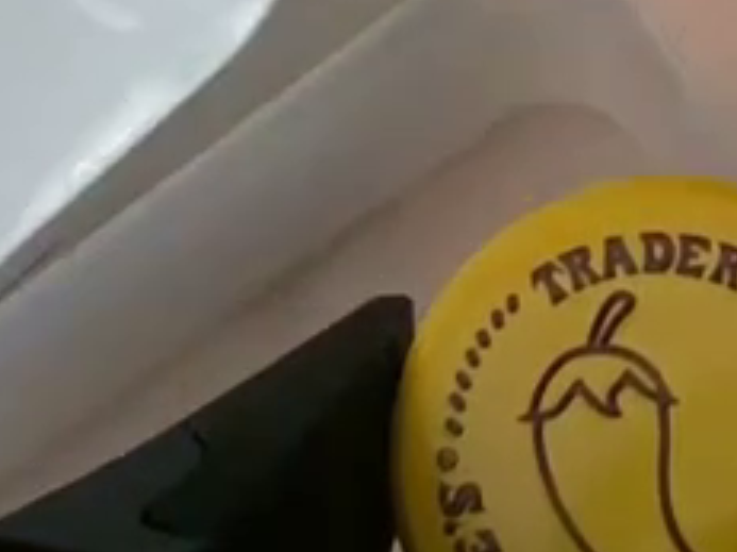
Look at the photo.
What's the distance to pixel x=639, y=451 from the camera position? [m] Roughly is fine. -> 0.08 m
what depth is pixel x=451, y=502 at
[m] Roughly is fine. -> 0.08 m
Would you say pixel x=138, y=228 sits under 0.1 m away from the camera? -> no
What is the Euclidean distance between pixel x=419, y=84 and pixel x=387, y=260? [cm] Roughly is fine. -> 4 cm
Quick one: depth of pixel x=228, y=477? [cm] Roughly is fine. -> 7 cm
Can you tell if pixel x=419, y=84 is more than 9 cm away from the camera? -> yes
